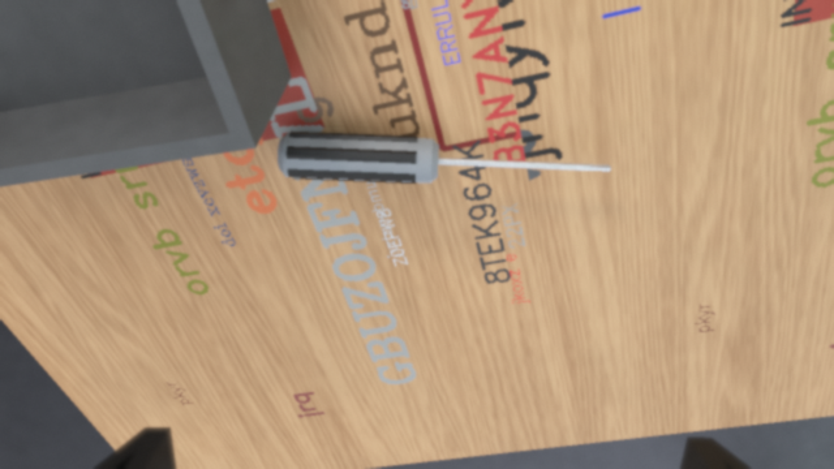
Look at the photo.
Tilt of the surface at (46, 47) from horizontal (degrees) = 0
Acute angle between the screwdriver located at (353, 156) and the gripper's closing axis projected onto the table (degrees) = 1
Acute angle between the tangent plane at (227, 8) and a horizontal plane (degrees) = 90
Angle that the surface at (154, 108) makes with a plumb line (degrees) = 0
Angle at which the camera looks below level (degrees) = 53
